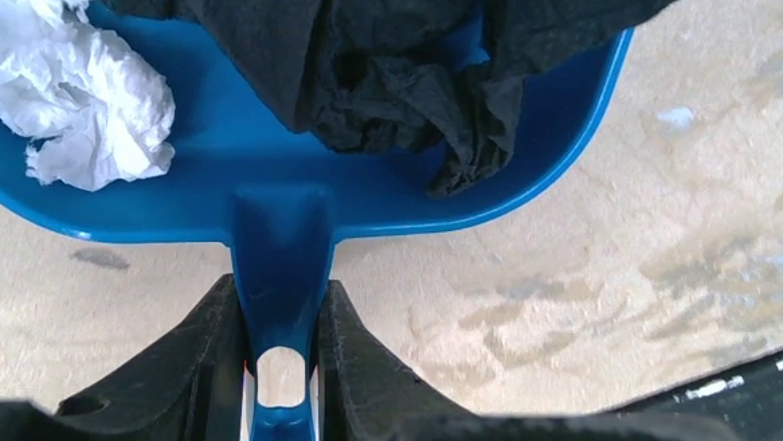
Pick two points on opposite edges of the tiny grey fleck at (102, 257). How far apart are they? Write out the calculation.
Physical size ≈ 1.4 cm
Endpoints: (75, 250), (130, 265)
Size in pixels = √((130 − 75)² + (265 − 250)²) = 57 px
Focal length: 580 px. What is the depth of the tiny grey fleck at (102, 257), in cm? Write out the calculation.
Depth = focal length × physical size / size in pixels = 580 × 1.4 / 57 = 14.2 cm
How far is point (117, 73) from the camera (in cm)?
9.9
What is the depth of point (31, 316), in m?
0.159
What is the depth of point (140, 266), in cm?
15.3
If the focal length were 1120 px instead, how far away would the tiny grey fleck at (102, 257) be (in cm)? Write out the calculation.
Depth = focal length × physical size / size in pixels = 1120 × 1.4 / 57 = 27.5 cm
